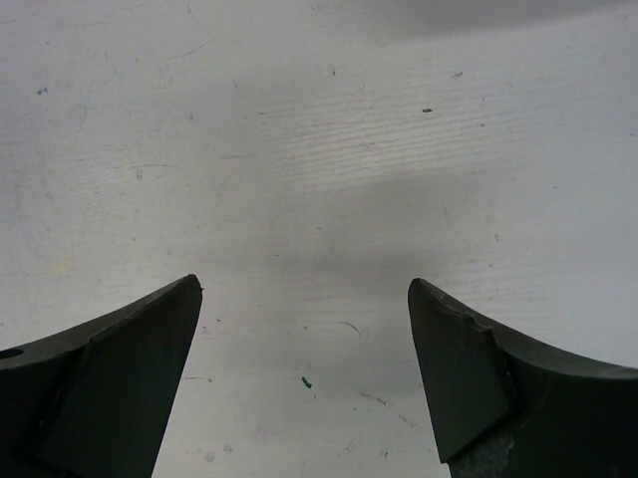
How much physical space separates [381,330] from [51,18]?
0.849ft

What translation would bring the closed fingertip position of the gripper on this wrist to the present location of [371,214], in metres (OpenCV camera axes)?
(0.034, -0.033, 0.060)

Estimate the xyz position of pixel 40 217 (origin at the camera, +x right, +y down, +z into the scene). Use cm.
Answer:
(-17.7, -1.7, 24.5)

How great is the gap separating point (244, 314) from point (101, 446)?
148 millimetres

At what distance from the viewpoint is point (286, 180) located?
21.4cm

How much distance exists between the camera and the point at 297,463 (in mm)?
243

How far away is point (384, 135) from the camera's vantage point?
20.1 centimetres

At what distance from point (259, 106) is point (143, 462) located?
0.171 m

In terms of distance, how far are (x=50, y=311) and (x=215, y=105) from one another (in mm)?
177

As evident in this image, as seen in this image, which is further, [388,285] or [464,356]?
[388,285]

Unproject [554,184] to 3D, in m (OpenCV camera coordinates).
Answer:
(0.116, -0.030, 0.191)

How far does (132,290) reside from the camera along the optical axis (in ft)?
0.795

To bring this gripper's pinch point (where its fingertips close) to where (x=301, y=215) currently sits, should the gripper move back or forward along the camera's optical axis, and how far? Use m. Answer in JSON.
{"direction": "forward", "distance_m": 0.066}

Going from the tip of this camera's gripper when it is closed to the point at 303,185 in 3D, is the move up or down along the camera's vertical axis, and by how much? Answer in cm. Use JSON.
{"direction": "up", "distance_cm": 4.9}

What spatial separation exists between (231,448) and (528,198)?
0.755 feet

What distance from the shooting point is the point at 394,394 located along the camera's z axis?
224mm

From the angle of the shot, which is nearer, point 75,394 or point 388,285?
point 75,394

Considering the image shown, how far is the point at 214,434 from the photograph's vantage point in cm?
25.0

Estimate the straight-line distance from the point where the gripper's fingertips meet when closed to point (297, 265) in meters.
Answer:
0.072

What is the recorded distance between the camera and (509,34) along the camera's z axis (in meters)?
0.183

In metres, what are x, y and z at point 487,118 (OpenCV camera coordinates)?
(0.083, -0.063, 0.191)

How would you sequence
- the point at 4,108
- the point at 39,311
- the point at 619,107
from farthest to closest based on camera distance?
the point at 39,311 > the point at 4,108 > the point at 619,107

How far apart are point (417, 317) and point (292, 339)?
0.107 m

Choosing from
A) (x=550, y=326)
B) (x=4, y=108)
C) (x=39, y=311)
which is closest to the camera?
(x=550, y=326)

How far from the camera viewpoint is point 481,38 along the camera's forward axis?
186 millimetres

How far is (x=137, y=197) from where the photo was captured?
231mm

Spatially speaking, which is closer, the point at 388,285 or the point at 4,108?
the point at 388,285
